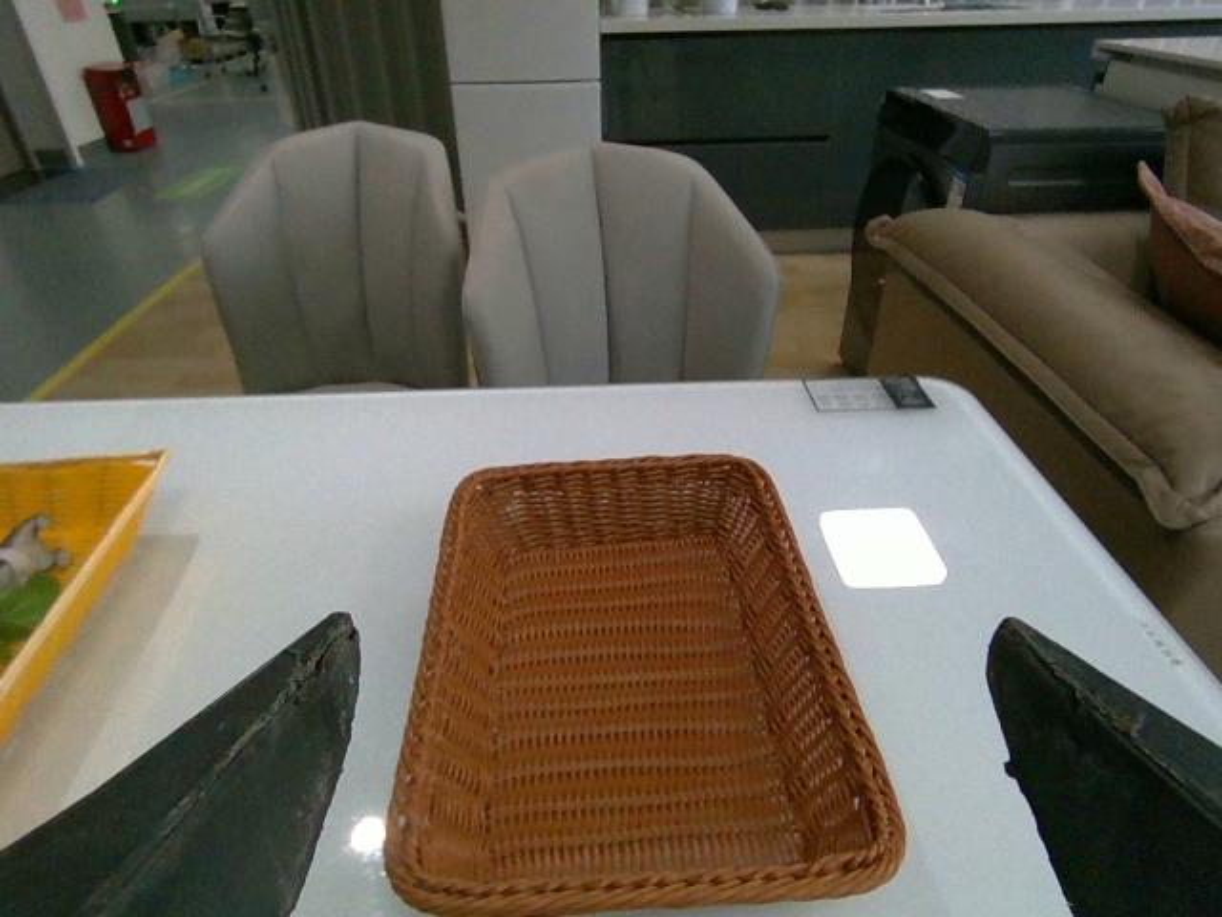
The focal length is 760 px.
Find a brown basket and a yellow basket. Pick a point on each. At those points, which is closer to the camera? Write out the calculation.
Brown basket: pixel (638, 734), depth: about 46.2 cm
Yellow basket: pixel (96, 497), depth: about 63.0 cm
Compare the depths: 46.2 < 63.0
Closer to the camera: brown basket
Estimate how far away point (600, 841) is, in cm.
40.6
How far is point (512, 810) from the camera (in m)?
0.421
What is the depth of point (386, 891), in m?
0.394
